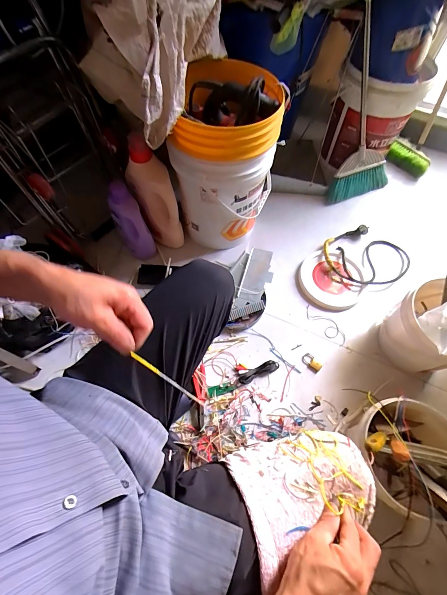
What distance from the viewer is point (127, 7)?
49.5 cm

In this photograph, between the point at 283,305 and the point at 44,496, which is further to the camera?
the point at 283,305

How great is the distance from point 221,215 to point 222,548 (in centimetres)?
78.1

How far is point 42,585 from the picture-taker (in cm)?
21.3

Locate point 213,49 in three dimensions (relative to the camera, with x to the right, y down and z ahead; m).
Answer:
(-0.024, -0.617, 0.733)

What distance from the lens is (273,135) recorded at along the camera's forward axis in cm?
72.8

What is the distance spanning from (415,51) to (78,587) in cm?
138.2

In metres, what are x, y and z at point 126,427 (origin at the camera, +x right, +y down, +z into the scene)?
(-0.135, 0.181, 0.412)

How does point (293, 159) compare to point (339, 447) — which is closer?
point (339, 447)

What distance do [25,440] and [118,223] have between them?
31.05 inches

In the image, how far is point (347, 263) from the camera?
1.028 meters

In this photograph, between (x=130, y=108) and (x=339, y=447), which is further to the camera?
(x=130, y=108)

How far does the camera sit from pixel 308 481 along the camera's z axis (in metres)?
0.419

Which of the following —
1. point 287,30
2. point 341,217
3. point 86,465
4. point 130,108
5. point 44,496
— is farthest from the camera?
point 341,217

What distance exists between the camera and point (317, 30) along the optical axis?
846mm

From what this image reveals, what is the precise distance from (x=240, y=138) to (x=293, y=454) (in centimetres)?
65.2

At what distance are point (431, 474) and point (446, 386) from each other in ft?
1.111

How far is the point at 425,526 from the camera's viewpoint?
0.627 meters

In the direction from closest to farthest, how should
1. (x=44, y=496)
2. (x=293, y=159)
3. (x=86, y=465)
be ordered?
(x=44, y=496) → (x=86, y=465) → (x=293, y=159)

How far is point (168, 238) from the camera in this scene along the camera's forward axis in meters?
1.021

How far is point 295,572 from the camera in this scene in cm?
34.0

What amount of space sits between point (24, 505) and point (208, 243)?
896mm

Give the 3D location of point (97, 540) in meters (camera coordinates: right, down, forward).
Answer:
(-0.112, 0.215, 0.261)
